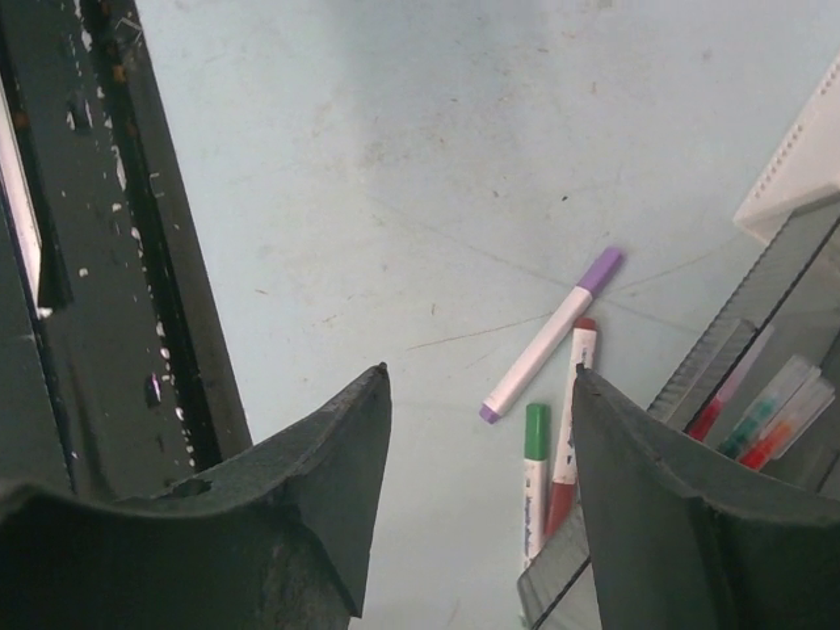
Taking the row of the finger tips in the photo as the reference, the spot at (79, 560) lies below it.
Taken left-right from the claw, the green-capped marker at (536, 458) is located 0.029 m to the right.
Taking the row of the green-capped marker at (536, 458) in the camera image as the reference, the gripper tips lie above it.
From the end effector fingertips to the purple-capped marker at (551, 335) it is 0.176 m.
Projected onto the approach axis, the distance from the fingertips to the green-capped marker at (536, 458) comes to 0.053 m.
